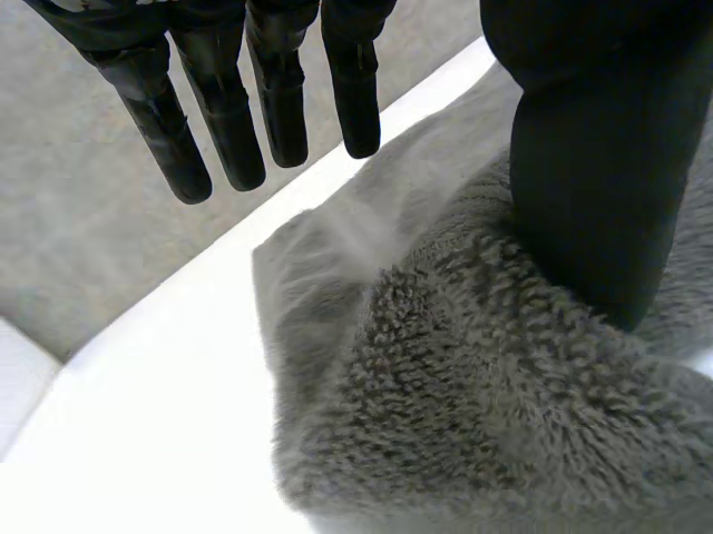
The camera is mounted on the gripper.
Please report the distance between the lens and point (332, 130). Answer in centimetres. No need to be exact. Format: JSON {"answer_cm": 63}
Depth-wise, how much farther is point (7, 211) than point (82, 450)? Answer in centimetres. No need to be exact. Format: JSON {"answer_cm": 24}
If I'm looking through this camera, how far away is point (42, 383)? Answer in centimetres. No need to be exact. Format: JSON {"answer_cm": 54}
